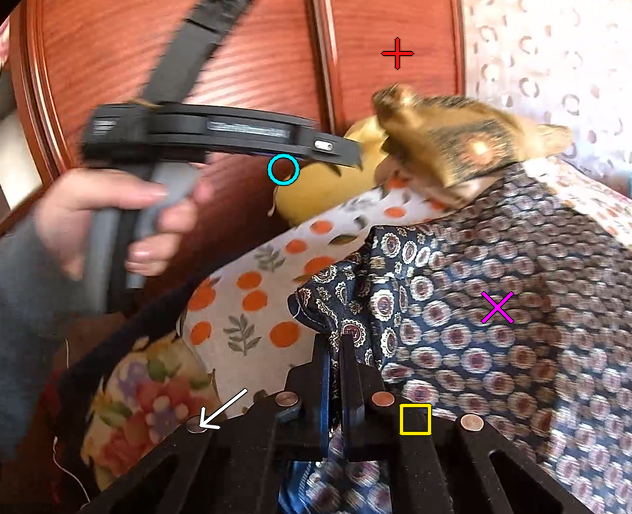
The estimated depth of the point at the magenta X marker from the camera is 5 inches.
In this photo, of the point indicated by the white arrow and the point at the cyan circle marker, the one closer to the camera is the point indicated by the white arrow.
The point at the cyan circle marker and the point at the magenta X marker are 25 inches apart.
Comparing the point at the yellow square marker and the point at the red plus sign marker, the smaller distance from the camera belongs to the point at the yellow square marker.
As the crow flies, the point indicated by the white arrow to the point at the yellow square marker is 2 inches.
